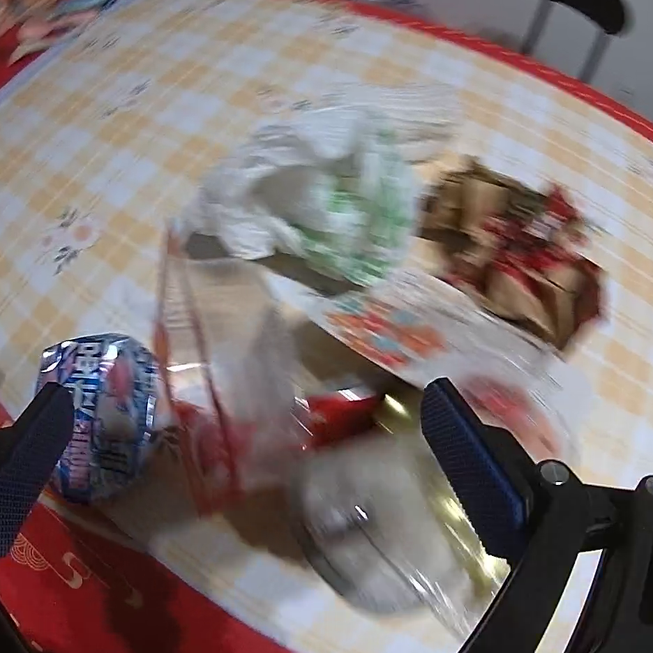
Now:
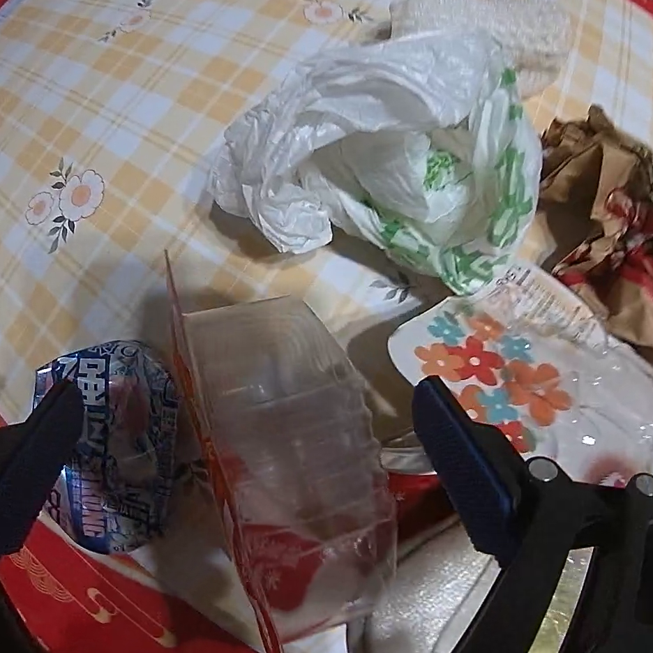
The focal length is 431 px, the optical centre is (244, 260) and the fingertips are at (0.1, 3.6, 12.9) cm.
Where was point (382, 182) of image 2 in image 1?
[301, 207]
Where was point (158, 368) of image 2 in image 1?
[143, 350]
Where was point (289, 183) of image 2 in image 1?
[238, 206]
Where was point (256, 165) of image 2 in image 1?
[215, 190]
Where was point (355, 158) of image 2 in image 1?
[282, 191]
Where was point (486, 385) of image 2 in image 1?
[382, 338]
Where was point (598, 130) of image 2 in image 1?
[471, 172]
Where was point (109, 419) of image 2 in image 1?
[99, 389]
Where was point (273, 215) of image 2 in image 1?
[228, 228]
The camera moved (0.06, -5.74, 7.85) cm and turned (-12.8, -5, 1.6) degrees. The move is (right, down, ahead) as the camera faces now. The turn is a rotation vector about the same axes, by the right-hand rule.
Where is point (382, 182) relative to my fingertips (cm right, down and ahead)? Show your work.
In image 1: (301, 207)
Lens distortion: small
Without the rotation = (301, 207) rotated by (12.8, 5, -1.6) degrees = (341, 101)
Parallax in y = 101 − 182 = -81 px
Pixels from centre = 101 − 260 = -159 px
Depth = (focal length × move down − pixels from centre × move ahead) ÷ parallax = (431 × (-5.74) − (-159) × 7.85) ÷ (-81) = (-2473.94 − (-1248.15)) ÷ (-81) = -1225.79 ÷ (-81) = 15.1 cm
Right of the camera ≈ 5.1 cm
Down from the camera ≈ -2.9 cm
From the fingertips = (right, down, depth) − fingertips = (5.1, -2.9, 15.1) − (0.1, 3.6, 12.9) = (5.0, -6.5, 2.2) cm
Would the fingertips close on that exact spot? no
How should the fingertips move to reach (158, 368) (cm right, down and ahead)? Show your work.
In image 1: (143, 350)
Lens distortion: small
Without the rotation = (143, 350) rotated by (12.8, 5, -1.6) degrees = (185, 254)
Parallax in y = 254 − 368 = -114 px
Pixels from centre = 254 − 260 = -6 px
Depth = (focal length × move down − pixels from centre × move ahead) ÷ parallax = (431 × (-5.74) − (-6) × 7.85) ÷ (-114) = (-2473.94 − (-47.1)) ÷ (-114) = -2426.84 ÷ (-114) = 21.3 cm
Right of the camera ≈ -4.4 cm
Down from the camera ≈ 5.5 cm
From the fingertips = (right, down, depth) − fingertips = (-4.4, 5.5, 21.3) − (0.1, 3.6, 12.9) = (-4.5, 1.9, 8.4) cm
Would the fingertips close on that exact spot? no
